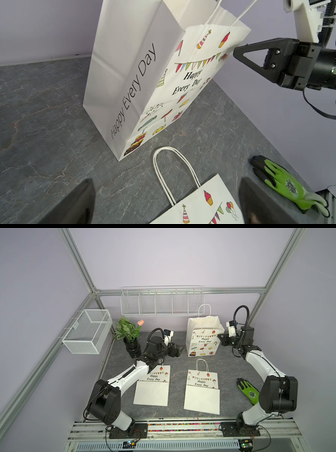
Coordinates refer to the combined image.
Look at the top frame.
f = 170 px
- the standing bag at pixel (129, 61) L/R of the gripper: left
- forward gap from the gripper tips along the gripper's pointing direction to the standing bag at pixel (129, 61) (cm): 17.2
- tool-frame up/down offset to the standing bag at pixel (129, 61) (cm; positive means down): -1.6
